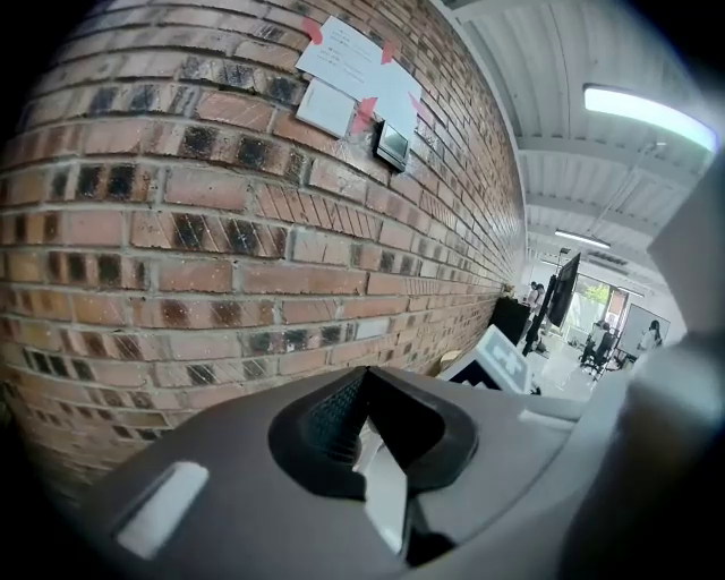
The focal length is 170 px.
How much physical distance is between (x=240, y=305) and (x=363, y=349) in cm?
32.6

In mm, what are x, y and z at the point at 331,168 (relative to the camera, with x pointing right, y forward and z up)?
(-56, 257, 207)

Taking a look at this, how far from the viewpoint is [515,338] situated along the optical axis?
1.772 metres

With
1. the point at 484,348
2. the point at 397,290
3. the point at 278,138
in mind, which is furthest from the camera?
the point at 397,290

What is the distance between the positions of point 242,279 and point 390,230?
0.316 metres

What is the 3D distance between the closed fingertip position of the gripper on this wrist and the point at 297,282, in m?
0.228

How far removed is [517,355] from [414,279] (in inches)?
15.32

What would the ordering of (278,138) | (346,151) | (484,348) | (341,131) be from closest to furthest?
(484,348)
(278,138)
(341,131)
(346,151)

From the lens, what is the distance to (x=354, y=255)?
0.346 metres

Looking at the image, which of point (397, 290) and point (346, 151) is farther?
point (397, 290)

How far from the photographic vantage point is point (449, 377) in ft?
0.408

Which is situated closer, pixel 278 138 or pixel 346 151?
pixel 278 138

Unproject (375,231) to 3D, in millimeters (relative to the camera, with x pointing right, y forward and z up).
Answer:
(26, 359, 122)

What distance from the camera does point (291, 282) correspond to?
0.283 metres

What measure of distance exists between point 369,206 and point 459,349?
51.60 inches

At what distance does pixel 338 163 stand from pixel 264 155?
124 millimetres

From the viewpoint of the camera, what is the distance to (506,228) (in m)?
1.300

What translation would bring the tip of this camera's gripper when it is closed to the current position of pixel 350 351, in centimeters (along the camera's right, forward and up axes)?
(-4.2, 31.9, -11.3)

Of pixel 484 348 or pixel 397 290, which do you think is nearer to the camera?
pixel 484 348

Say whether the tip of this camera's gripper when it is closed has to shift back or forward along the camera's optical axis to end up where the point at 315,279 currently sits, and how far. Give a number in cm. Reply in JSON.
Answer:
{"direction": "forward", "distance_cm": 20.0}

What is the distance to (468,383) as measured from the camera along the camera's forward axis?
11.4 cm

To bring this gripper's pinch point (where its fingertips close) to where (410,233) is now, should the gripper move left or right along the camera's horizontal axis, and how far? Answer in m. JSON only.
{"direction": "right", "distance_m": 0.117}

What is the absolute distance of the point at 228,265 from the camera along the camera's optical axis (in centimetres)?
21.2

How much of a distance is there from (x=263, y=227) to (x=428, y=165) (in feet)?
1.487

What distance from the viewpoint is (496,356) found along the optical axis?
0.116 m

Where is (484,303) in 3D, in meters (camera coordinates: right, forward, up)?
(1.059, 1.318, -0.132)

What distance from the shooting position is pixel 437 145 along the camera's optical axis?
16.01 inches
